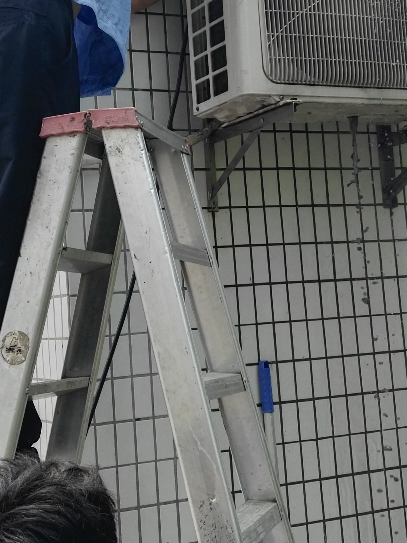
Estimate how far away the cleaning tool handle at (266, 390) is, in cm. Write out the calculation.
Edge pixels: (263, 359), (268, 414)
Physical span ≈ 13.7 cm
Span in the image = √((268 - 263)² + (414 - 359)²) = 55 px
Focal length ≈ 1060 px
Depth = focal length · physical span / span in the image = 1060 · 13.7 / 55 = 264.0 cm
